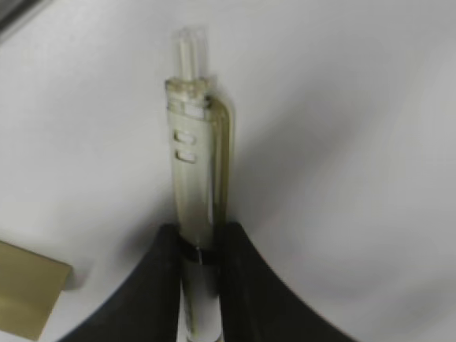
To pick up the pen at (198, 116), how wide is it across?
1.5 cm
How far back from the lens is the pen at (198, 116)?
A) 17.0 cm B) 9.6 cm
B
